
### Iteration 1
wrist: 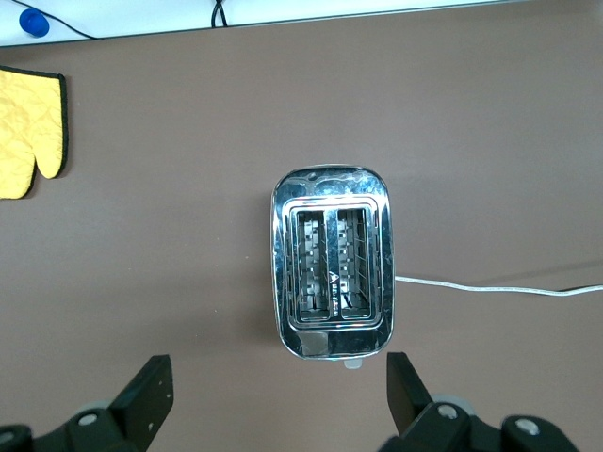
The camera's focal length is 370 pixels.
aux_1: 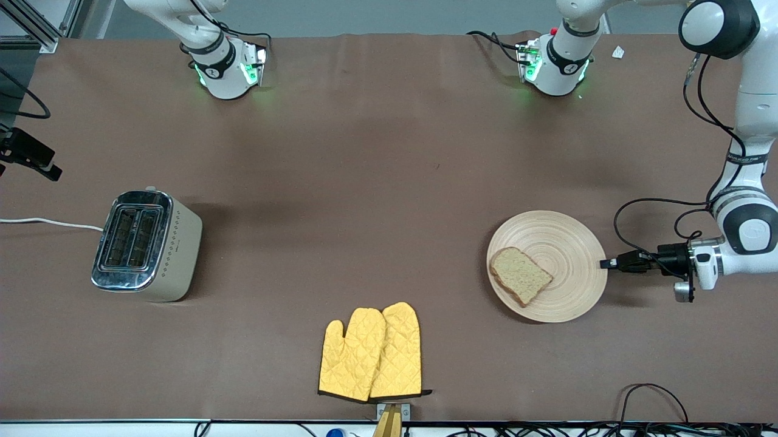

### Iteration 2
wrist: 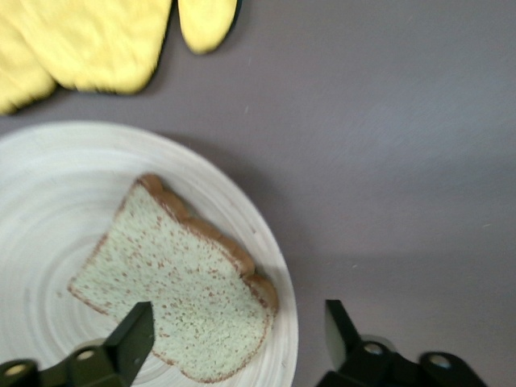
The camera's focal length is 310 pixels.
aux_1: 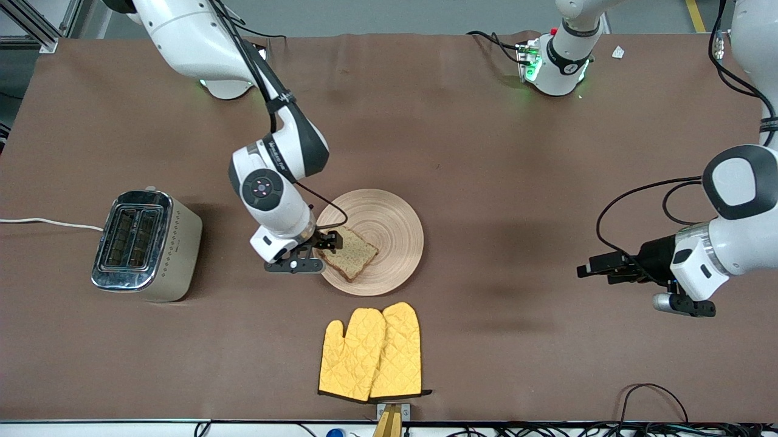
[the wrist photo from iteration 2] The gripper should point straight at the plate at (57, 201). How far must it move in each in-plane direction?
Left: 0.146 m, up: 0.045 m.

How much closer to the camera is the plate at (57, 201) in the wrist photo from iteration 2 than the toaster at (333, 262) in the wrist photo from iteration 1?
0.218 m.

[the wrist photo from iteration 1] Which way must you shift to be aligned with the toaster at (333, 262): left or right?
Right.

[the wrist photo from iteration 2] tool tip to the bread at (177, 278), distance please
0.083 m.

